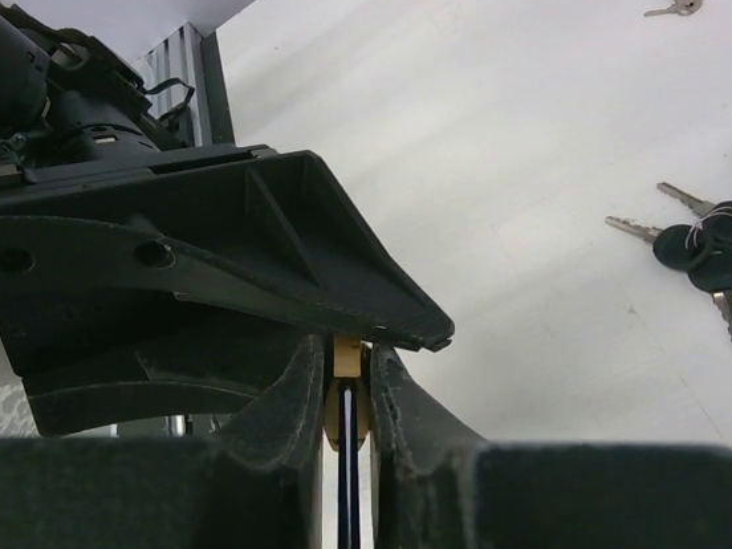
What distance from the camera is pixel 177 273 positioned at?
137mm

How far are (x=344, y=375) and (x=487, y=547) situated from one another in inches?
3.64

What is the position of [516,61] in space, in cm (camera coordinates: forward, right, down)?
(43.3, 12.4, -17.6)

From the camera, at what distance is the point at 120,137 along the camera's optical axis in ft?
0.662

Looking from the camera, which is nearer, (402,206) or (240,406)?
(240,406)

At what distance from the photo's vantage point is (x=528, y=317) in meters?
0.327

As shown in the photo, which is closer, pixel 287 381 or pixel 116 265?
pixel 287 381

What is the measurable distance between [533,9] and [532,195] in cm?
19.4

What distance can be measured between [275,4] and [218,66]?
10.9 cm

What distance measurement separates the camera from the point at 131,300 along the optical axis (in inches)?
6.30

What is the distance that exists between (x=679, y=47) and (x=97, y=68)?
1.228 feet

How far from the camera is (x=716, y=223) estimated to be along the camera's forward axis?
29.3 centimetres

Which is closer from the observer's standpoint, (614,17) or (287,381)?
(287,381)

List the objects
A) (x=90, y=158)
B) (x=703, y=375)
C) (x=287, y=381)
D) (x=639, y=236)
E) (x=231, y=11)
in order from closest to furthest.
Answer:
1. (x=287, y=381)
2. (x=90, y=158)
3. (x=703, y=375)
4. (x=639, y=236)
5. (x=231, y=11)

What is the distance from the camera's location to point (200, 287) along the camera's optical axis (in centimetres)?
13.8

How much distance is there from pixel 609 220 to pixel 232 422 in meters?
0.307

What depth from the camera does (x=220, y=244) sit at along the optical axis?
0.150 m

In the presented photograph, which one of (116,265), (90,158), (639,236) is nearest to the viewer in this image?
(116,265)

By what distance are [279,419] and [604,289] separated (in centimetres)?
27.7

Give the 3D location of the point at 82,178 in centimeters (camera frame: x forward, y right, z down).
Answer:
(14.1, -7.8, -2.7)

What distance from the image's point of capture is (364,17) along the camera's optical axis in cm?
56.5

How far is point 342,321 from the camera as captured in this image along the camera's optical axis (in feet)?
0.446

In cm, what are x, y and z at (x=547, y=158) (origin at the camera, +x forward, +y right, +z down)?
(37.5, 12.9, -8.3)
